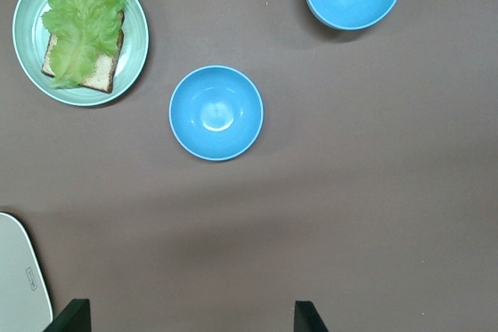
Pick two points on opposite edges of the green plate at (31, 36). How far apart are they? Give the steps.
Real size ≈ 20.0 cm
Edge pixels: (12, 34), (148, 34)
Size in the image = 148 - 12 = 136 px
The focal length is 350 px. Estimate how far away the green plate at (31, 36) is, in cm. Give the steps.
Distance = focal length * real size / size in the image = 350 * 20.0 / 136 = 51.5 cm
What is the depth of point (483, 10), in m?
0.515
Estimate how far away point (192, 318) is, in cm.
60.4
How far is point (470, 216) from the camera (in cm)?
56.9
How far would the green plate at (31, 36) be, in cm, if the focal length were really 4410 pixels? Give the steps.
Distance = focal length * real size / size in the image = 4410 * 20.0 / 136 = 648.5 cm
